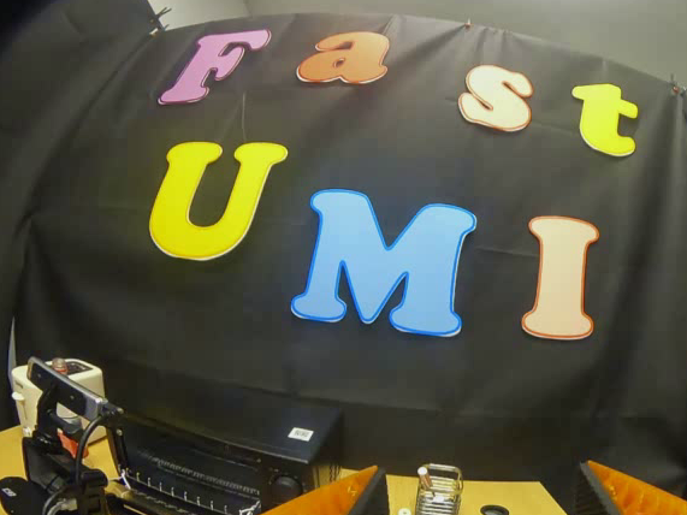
How far back from the lens is the oven at (234,454), in inches? Answer: About 16.3 in
How far back from the lens is point (537,63), in inches? Answer: About 31.0 in
How far back from the lens is point (172,252), in inches? Answer: About 32.4 in
How far back from the lens is point (266,432), in inches? Answer: About 18.1 in
How far back from the lens is point (628,128), in inches? Answer: About 28.0 in
How far back from the lens is point (515,63), in inches? Answer: About 31.3 in
Estimate depth: point (572,412). Give it in inches. Answer: About 23.6 in
Point (314,325) closer than 70 in to the lens? Answer: Yes
